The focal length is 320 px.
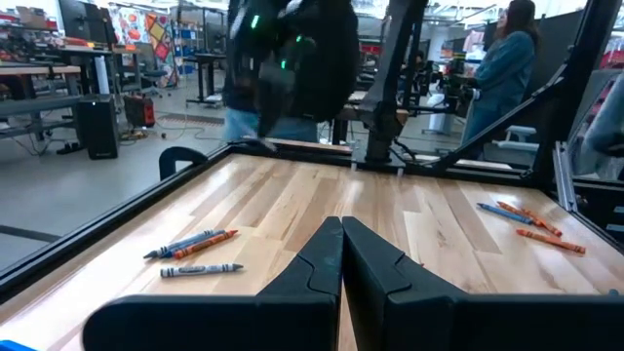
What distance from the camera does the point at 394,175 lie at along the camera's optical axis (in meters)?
0.735

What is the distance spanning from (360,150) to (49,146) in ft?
13.396

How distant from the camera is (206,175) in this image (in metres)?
0.657

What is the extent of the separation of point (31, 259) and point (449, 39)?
4.066m

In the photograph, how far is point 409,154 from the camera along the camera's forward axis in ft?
2.606

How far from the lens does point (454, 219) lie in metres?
0.543

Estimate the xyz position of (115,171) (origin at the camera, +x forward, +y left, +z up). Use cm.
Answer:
(303.1, 192.2, 6.9)

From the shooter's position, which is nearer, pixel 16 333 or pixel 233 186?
pixel 16 333

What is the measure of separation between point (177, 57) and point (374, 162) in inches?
196.89

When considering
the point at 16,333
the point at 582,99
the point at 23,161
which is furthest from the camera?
the point at 23,161

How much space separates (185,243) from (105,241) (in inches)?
4.18

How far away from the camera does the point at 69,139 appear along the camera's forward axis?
11.758ft

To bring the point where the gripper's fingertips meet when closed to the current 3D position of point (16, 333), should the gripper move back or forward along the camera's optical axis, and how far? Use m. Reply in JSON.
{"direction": "forward", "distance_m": 0.167}

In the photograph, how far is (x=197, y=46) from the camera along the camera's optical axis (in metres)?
4.807

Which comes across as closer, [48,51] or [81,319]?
[81,319]

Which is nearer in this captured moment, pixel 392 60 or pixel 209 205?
pixel 209 205

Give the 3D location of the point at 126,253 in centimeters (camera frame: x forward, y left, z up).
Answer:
(39.4, 23.6, -9.4)

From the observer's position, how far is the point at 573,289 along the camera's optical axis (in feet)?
1.264

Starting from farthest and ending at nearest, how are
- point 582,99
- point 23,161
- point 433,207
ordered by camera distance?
point 23,161 > point 582,99 > point 433,207

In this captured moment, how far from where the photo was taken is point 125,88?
4607 mm

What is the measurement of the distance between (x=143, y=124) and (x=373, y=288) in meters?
5.111

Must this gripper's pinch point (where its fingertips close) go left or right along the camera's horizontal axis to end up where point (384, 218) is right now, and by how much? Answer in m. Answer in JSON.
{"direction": "right", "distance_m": 0.108}

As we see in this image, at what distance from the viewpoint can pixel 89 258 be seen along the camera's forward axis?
1.242 feet

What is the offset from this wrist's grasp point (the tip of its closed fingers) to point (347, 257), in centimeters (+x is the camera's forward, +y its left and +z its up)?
(-2.2, 0.1, -0.3)

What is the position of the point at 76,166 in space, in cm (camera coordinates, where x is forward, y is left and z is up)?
(307.6, 234.0, 11.8)

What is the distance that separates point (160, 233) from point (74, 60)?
4.423m

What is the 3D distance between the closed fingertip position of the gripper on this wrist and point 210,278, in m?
0.300
